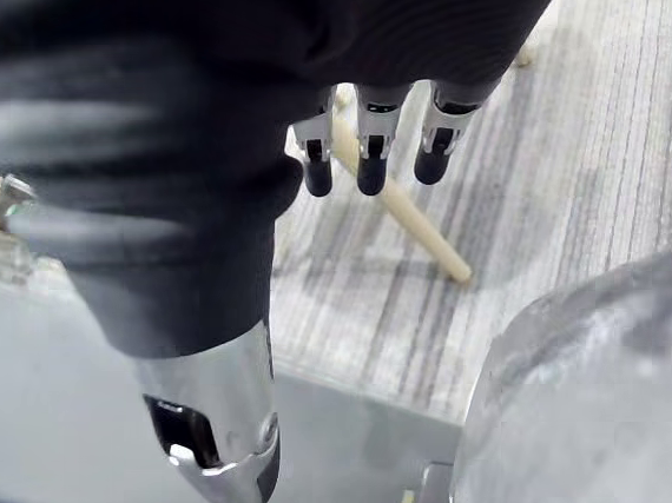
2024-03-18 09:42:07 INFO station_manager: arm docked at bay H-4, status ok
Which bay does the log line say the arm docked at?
The log line says the arm docked at bay H-4.
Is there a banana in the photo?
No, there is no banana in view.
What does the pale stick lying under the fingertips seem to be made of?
Light-coloured wood.
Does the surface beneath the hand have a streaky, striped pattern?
Yes, it has grey and whitish streaks running across it.
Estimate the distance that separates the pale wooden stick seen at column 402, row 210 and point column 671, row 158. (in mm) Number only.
259
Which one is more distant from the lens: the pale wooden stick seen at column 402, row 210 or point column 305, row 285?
point column 305, row 285
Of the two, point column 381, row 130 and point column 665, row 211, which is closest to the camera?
point column 381, row 130
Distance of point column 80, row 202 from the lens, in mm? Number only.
51
